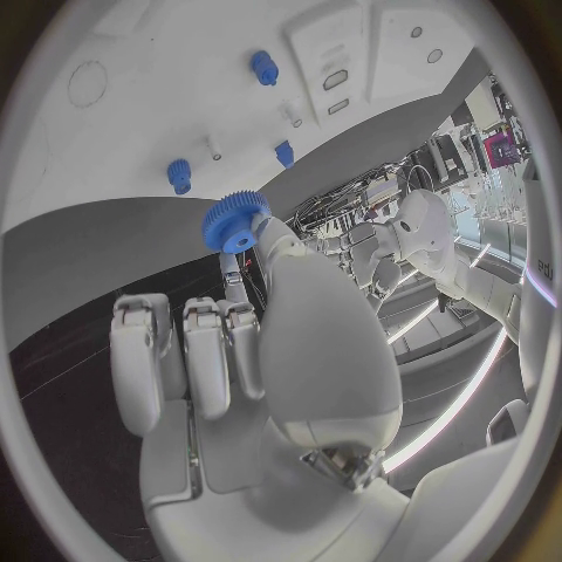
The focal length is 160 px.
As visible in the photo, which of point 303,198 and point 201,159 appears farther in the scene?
point 303,198

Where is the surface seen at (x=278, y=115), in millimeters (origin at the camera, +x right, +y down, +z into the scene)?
(2, -127, 120)

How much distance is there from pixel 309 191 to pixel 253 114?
35.2 centimetres

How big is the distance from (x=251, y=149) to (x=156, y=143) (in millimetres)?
100

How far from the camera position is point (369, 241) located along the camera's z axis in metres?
0.233

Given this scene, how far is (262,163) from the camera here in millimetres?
189

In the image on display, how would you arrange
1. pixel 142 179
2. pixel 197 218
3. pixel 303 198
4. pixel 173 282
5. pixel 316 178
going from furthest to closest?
1. pixel 173 282
2. pixel 303 198
3. pixel 316 178
4. pixel 197 218
5. pixel 142 179

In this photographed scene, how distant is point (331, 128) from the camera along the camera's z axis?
163mm

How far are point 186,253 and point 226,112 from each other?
1.113 feet

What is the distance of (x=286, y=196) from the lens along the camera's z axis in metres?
0.372

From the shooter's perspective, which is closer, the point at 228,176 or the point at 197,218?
the point at 228,176

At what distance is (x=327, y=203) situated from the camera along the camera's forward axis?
0.588m

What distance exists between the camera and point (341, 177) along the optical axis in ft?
1.349

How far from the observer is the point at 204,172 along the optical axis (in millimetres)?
146

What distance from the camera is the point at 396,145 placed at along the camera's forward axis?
285mm

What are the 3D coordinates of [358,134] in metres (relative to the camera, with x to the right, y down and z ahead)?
(0.139, -0.197, 0.199)

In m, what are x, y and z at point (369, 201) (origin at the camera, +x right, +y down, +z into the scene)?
(0.533, -0.360, 0.765)

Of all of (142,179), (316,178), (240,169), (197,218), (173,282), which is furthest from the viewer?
(173,282)

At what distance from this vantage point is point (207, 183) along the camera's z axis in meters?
0.168

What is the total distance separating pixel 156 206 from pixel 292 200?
36.0 cm

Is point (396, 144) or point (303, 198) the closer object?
point (396, 144)

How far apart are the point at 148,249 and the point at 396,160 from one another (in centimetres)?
77.7

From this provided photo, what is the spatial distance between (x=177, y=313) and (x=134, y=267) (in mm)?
476
